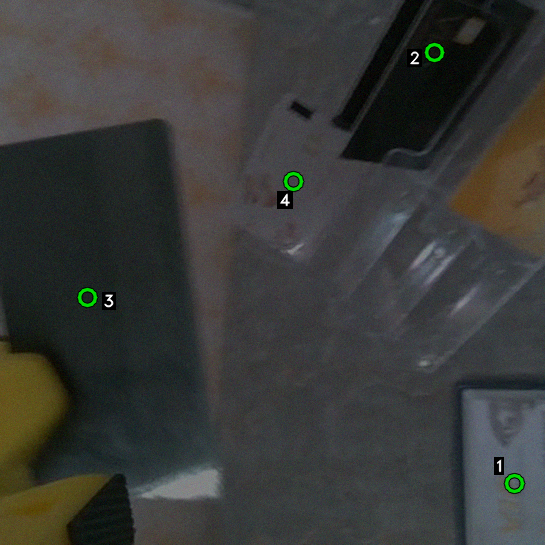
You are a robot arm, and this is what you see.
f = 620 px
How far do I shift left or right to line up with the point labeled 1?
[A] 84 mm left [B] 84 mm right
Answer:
B
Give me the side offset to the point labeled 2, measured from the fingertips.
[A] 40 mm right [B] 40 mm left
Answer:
A
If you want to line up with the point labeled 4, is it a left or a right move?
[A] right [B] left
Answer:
B
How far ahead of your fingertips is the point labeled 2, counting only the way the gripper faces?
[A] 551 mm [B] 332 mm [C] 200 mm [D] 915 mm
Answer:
C
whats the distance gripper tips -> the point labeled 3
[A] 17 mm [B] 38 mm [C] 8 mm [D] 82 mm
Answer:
D
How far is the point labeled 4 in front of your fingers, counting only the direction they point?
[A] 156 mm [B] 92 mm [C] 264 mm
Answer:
C
